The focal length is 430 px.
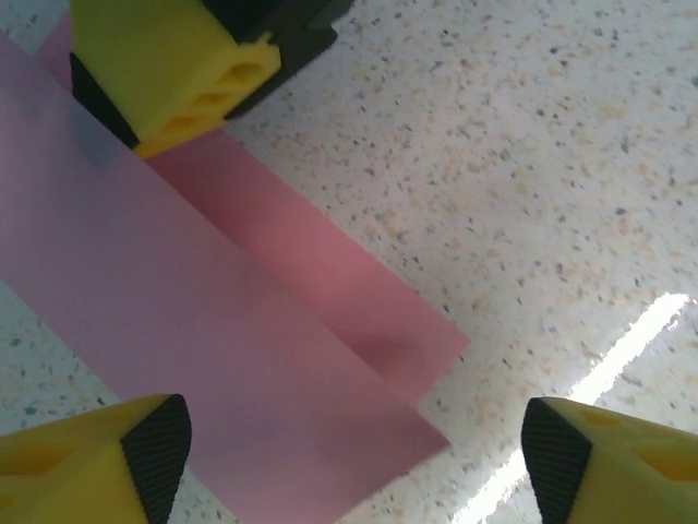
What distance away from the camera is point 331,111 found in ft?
0.48

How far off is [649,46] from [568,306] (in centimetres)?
8.7

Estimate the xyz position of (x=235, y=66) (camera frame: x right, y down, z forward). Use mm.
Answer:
(-23, -40, 86)

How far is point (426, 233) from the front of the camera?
5.58 inches

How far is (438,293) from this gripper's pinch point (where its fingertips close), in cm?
6.0

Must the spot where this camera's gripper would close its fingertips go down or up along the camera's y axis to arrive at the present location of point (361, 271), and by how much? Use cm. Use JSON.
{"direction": "up", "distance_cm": 3.1}

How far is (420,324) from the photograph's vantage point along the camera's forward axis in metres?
0.14

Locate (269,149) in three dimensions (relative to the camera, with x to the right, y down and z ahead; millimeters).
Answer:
(-28, -40, 150)

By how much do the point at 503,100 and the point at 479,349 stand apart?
8.2cm

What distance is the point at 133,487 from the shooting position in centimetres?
7.2

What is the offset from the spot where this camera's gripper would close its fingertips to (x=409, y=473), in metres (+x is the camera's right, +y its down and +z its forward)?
(0.019, 0.035, 0.046)

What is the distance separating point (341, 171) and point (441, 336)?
6.5 centimetres

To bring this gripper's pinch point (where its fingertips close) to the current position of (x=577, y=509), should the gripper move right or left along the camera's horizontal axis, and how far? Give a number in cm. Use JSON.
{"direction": "right", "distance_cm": 3.8}

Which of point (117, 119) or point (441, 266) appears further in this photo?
point (441, 266)

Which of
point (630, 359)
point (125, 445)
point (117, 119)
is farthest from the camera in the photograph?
point (630, 359)

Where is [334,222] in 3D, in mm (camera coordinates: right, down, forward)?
(-5, -13, 146)

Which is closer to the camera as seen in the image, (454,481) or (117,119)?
(117,119)

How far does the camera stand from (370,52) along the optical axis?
147mm

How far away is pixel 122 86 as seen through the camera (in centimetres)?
9.4

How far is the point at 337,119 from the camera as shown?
147mm

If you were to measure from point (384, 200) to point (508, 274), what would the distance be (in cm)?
4.7

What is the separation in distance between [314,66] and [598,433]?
137 mm

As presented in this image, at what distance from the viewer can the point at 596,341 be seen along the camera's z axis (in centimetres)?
13.3

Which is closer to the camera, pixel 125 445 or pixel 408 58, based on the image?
pixel 125 445

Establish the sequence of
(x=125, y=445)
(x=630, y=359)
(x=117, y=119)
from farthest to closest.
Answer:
1. (x=630, y=359)
2. (x=117, y=119)
3. (x=125, y=445)

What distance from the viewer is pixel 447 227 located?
5.54 inches

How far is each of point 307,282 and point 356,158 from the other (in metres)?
0.05
